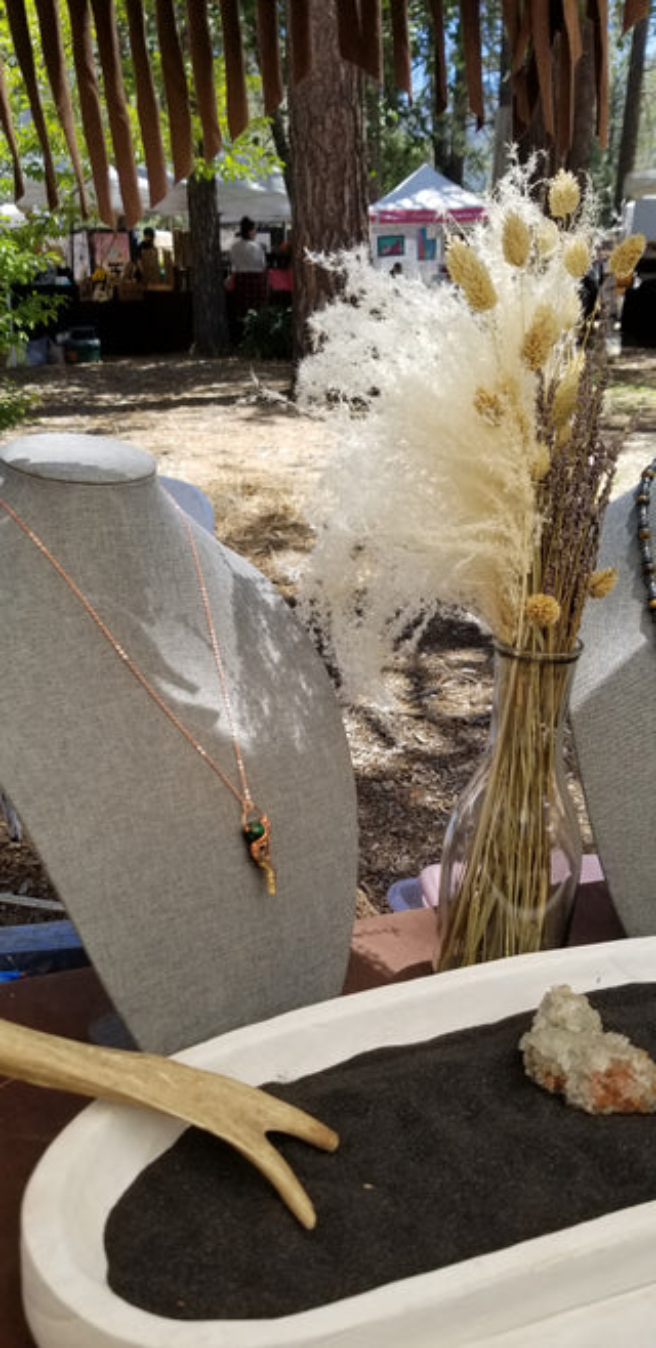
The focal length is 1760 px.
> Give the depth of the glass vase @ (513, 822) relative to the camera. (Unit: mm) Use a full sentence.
The estimated depth of the glass vase @ (513, 822) from the camera is 1042 millimeters.
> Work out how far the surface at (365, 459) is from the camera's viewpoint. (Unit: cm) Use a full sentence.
The depth of the surface at (365, 459) is 99.9 centimeters.
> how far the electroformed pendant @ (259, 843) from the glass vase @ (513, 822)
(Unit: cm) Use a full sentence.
The 3D distance between the electroformed pendant @ (259, 843) and the glass vase @ (513, 822) comes to 15.2 centimeters.
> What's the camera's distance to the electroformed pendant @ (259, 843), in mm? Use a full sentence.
From the viewpoint of this photo, the electroformed pendant @ (259, 843) is 1054 millimeters away.
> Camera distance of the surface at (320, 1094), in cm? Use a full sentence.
Measured from the camera, the surface at (320, 1094) is 93.2 centimeters away.
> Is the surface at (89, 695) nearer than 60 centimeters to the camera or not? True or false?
False.
